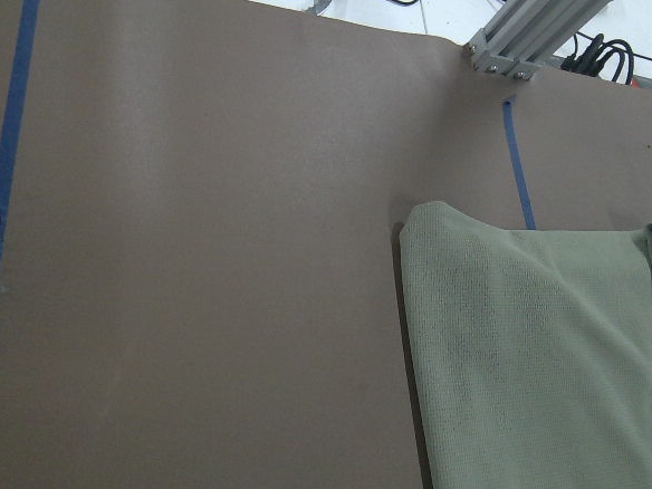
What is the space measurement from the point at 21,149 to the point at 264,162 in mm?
153

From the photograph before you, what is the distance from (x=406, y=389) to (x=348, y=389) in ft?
0.14

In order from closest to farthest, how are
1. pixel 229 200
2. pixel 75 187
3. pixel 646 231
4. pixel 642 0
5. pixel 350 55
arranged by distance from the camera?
pixel 75 187 → pixel 229 200 → pixel 350 55 → pixel 646 231 → pixel 642 0

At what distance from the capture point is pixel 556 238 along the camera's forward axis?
44.5 cm

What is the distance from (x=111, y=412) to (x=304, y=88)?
0.27 m

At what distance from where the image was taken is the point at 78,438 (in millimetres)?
273

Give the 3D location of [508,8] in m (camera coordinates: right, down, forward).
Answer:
(0.155, -0.201, 0.443)

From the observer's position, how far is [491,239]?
413 millimetres

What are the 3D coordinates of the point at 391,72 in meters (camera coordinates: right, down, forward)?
(0.056, -0.149, 0.449)

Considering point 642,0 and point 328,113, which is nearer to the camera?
point 328,113

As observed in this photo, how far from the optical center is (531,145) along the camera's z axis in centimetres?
48.1

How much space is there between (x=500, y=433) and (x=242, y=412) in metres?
0.18

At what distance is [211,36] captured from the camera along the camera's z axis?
0.40 metres

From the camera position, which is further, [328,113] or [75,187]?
[328,113]

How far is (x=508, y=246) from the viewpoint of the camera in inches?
16.47

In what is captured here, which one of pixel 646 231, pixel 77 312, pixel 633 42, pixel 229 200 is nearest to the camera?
pixel 77 312

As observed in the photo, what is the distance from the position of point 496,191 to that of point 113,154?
0.30m

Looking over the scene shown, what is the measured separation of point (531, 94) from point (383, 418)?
0.35 meters

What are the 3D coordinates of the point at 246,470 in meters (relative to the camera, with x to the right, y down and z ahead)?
(-0.046, 0.130, 0.297)

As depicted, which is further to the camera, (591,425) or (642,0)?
(642,0)

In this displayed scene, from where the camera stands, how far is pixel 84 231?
12.28 inches

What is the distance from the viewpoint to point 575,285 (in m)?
0.43

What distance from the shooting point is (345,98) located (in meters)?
0.42
